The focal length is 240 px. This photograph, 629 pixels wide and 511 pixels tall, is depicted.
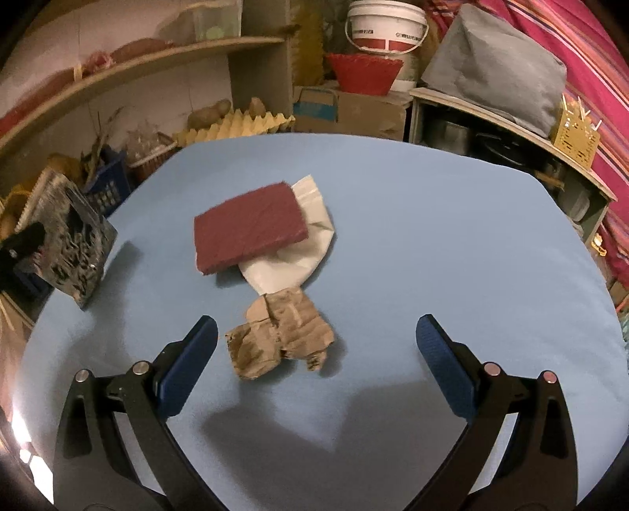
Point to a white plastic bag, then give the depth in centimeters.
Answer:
[298, 256], 18.2 centimeters

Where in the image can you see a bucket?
[387, 23]

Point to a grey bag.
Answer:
[495, 59]

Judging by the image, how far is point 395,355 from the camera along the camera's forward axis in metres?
0.138

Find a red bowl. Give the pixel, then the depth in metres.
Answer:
(363, 72), 0.547 metres

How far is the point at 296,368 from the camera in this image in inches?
5.35

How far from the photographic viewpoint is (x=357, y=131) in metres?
0.612

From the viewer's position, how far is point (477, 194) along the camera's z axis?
0.861ft

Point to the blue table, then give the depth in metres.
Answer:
[432, 235], 0.212 metres

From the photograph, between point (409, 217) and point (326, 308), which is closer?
point (326, 308)

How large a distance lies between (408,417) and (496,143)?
2.763 feet

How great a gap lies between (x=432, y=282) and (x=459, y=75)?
83.5 centimetres

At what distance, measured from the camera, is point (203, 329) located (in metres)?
0.094

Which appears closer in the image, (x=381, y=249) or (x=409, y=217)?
(x=381, y=249)

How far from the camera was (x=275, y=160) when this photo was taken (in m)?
0.322

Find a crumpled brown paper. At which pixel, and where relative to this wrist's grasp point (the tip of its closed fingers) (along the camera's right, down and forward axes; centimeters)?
(281,334), offset (-1.7, 0.6, -1.2)

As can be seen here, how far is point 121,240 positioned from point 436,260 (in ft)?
1.115

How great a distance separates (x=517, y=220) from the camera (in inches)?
8.95

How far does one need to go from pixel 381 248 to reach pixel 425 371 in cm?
10.9

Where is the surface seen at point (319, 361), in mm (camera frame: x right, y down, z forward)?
(3, 59, 119)

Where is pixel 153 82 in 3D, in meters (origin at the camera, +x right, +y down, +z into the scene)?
(-0.463, -0.483, 0.458)

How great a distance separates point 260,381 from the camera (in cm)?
13.0

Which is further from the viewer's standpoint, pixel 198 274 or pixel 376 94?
pixel 376 94
